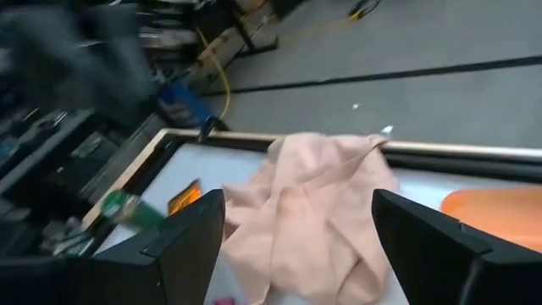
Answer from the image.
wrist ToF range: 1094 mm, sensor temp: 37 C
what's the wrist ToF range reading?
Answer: The wrist ToF range reads 1094 mm.
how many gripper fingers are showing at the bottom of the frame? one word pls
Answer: Two
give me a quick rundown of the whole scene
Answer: A crumpled pale pink cloth sits on a light tabletop between two black gripper fingers. There's an orange object at the right edge and a green cylindrical item on the left. Past the table edge is a grey floor, with a yellow cable and blurry dark clutter at the upper left.
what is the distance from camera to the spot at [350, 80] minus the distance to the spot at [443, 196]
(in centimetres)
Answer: 168 cm.
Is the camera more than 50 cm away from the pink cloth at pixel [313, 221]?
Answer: No.
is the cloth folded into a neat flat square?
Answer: No, it's crumpled.
